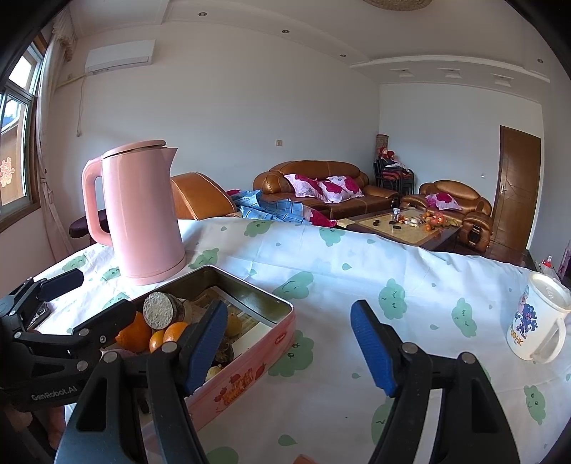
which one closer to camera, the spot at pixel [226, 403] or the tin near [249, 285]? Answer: The spot at pixel [226, 403] is closest.
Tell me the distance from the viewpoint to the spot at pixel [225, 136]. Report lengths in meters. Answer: Looks like 2.301 m.
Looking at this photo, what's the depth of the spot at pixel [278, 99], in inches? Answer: 98.6 in from the camera.
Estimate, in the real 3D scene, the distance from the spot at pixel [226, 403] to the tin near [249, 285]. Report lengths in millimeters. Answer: They're about 137 mm apart.
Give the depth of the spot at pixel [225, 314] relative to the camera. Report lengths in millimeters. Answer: 104 mm or so.
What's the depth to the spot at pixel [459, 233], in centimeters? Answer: About 230.5 cm from the camera.
